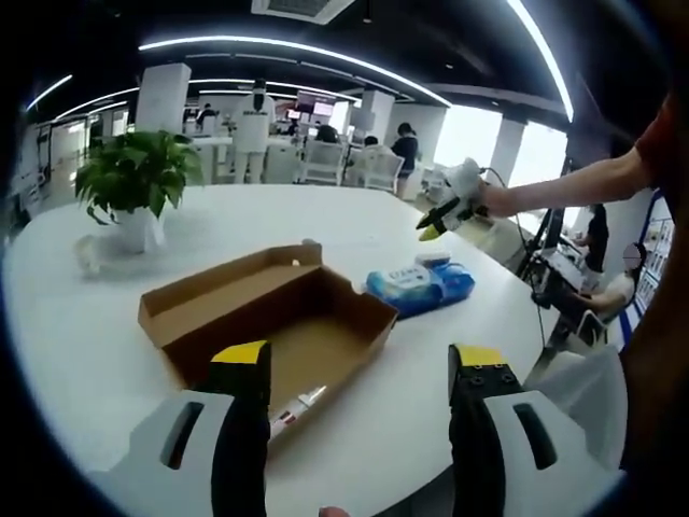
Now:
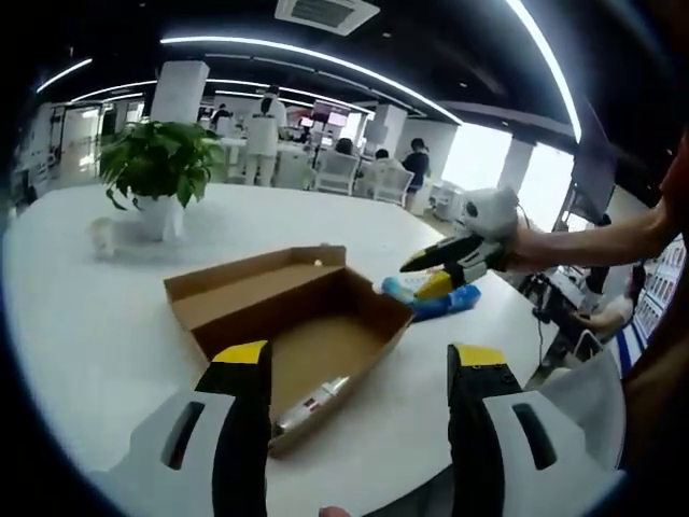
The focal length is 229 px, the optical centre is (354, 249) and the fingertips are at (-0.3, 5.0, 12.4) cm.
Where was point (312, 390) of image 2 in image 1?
[287, 402]
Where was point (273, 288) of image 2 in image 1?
[248, 294]
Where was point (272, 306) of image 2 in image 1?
[248, 313]
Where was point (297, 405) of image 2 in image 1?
[274, 417]
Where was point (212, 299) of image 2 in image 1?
[187, 312]
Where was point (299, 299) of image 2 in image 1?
[276, 304]
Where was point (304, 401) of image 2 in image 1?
[280, 414]
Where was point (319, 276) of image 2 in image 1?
[294, 278]
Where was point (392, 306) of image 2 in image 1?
[372, 306]
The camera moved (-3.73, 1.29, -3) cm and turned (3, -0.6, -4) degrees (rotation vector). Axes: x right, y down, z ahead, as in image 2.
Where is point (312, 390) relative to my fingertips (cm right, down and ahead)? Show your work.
Same point in image 1: (287, 402)
Lens distortion: too large to triangulate
Depth by eye ≈ 26.4 cm
Right of the camera ≈ -5.7 cm
Down from the camera ≈ 19.1 cm
From the fingertips = (right, down, depth) − fingertips = (-5.7, 19.1, 26.4) − (-0.3, 5.0, 12.4) = (-5.4, 14.1, 14.0) cm
Between the fingers? no
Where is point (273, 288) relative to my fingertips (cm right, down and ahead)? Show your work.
Same point in image 1: (248, 294)
Lens distortion: too large to triangulate
Depth by eye ≈ 33.0 cm
Right of the camera ≈ -12.2 cm
Down from the camera ≈ 5.8 cm
From the fingertips = (right, down, depth) − fingertips = (-12.2, 5.8, 33.0) − (-0.3, 5.0, 12.4) = (-11.9, 0.8, 20.6) cm
Between the fingers? no
